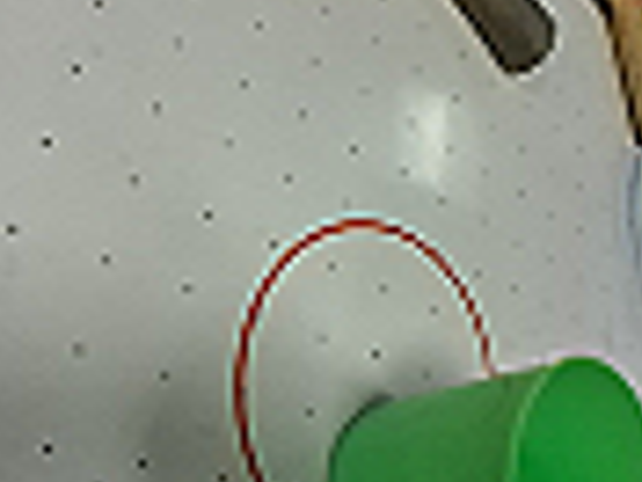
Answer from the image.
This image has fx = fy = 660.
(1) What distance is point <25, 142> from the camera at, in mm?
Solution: 188 millimeters, roughly.
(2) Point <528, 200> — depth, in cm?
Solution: Somewhere near 32.2 centimeters.
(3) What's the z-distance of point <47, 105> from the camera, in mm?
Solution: About 194 millimeters.
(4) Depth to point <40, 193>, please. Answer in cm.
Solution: Point <40, 193> sits about 18.8 centimeters away.
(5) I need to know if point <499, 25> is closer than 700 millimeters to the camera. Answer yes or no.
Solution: yes
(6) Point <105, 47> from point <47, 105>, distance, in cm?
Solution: About 2.8 centimeters, straight-line.
